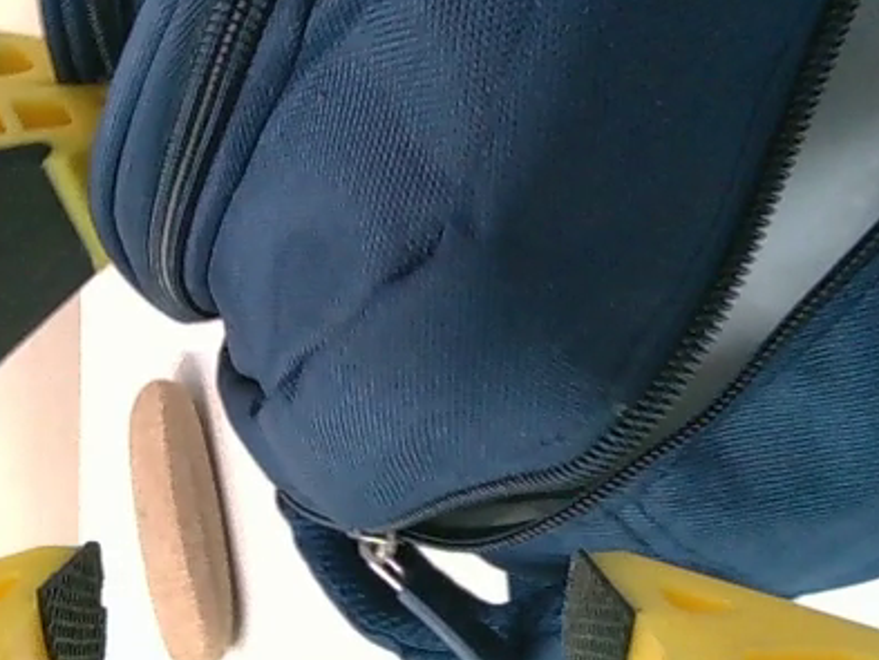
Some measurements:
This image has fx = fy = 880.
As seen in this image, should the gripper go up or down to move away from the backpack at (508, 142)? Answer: down
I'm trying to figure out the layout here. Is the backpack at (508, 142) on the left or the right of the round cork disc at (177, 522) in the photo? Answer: right
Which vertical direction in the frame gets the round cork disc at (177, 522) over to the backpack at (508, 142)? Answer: up
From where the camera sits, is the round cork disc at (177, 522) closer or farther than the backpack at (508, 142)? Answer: farther
